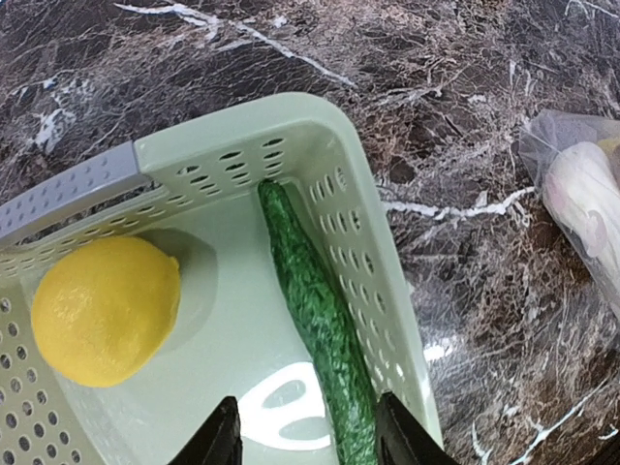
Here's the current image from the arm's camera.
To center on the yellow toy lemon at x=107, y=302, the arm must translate left.
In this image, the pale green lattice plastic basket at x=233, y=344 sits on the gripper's left.
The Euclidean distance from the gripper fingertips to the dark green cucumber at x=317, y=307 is 61 mm.
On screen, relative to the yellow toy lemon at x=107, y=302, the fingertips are lower.
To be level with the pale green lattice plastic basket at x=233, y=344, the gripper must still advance 71 mm.
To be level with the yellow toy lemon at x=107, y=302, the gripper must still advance 33 mm.
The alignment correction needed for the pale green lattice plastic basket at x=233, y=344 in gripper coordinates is 40 mm left and 39 mm down.
